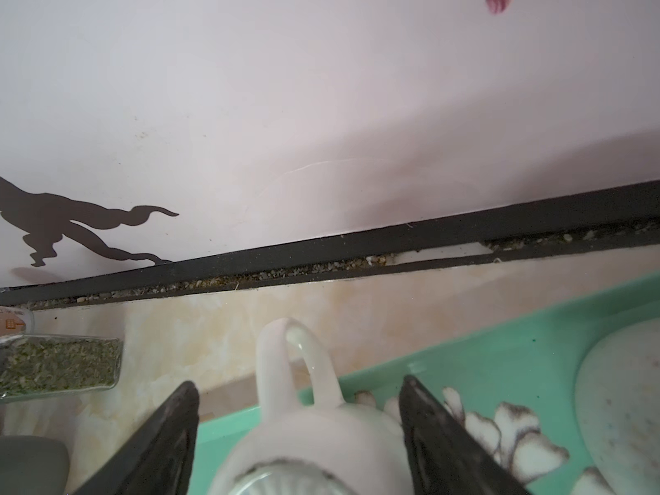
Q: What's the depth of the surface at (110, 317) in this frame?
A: The depth is 26.7 cm.
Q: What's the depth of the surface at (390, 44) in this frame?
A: The depth is 11.9 cm.
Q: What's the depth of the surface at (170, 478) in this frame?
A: The depth is 7.6 cm.
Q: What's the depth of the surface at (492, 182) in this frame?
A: The depth is 19.4 cm.
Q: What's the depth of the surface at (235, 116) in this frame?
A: The depth is 14.4 cm.
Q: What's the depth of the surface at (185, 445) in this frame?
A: The depth is 8.3 cm.
